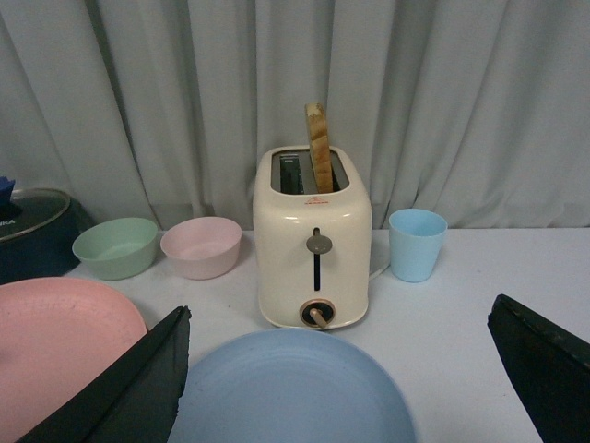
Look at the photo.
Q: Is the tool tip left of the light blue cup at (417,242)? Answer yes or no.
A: Yes.
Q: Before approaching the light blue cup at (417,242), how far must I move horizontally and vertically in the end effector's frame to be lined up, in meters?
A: 0.145 meters to the right / 0.182 meters down.
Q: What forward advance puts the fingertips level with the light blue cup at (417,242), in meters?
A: Approximately 0.318 meters.
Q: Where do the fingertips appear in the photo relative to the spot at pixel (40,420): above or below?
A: Above.
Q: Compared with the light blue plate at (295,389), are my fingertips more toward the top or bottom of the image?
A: Top.
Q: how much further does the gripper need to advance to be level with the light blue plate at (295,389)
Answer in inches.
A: Approximately 6.2 inches.
